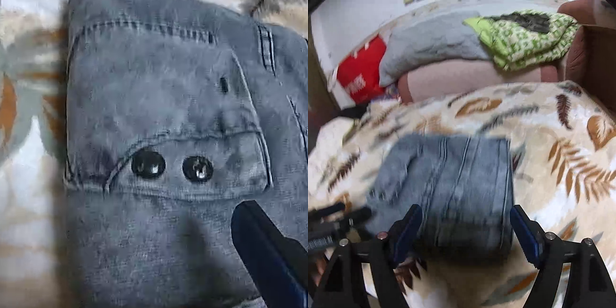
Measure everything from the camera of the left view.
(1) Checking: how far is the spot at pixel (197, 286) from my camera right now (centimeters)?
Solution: approximately 12.5 centimeters
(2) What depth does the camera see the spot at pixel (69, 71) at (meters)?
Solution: approximately 0.184 meters
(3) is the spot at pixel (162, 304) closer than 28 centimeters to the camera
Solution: yes
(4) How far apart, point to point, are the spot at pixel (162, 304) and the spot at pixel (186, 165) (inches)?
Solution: approximately 2.5 inches
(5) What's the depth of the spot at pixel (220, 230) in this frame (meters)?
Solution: approximately 0.141 meters
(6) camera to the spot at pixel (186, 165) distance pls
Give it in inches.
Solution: approximately 6.0 inches
